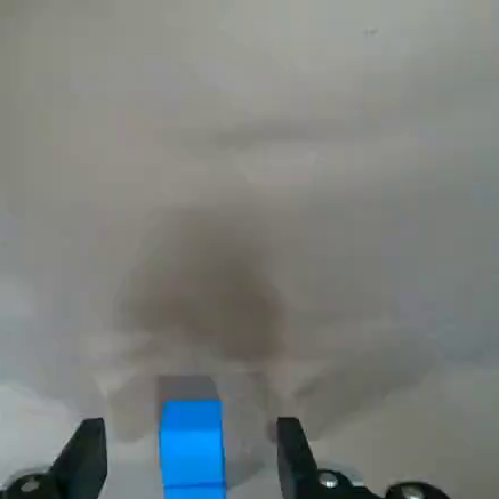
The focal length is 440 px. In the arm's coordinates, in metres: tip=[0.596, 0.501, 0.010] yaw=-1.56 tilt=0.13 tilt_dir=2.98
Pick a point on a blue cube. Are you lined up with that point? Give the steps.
Blue cube: at (192, 468)
Going straight down, the gripper lands at: (194, 430)
Offset right in the image: about 0.001 m
Offset up in the image: about -0.001 m
Image right, in the arm's axes = (cos(yaw), sin(yaw)) = (cos(-1.56), sin(-1.56)) = (0.011, -1.000)
Image up, in the arm's axes = (-sin(yaw), cos(yaw)) = (1.000, 0.011)
Move = offset right * image right + offset up * image up = 0.001 * (0.011, -1.000) + (-0.001) * (1.000, 0.011) = (-0.001, -0.001) m
Goal = tip + move = (0.596, 0.501) + (-0.001, -0.001) = (0.595, 0.500) m
Length of the move = sqrt((-0.001)^2 + (-0.001)^2) = 0.001 m
Lined up (within 0.02 m)? 0.001 < 0.02, so yes
